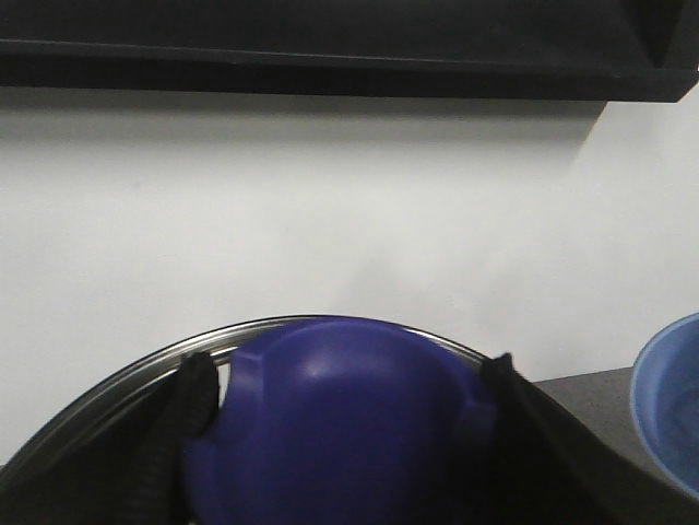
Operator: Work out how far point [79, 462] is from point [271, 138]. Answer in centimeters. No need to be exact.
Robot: 32 centimeters
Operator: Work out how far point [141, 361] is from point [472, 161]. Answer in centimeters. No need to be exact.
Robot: 33 centimeters
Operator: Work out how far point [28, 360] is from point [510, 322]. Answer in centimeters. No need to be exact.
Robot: 41 centimeters
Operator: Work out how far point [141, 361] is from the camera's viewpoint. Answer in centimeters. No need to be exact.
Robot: 16 centimeters
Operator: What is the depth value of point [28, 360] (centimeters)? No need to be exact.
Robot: 39 centimeters
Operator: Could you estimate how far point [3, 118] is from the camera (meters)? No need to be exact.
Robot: 0.32 meters
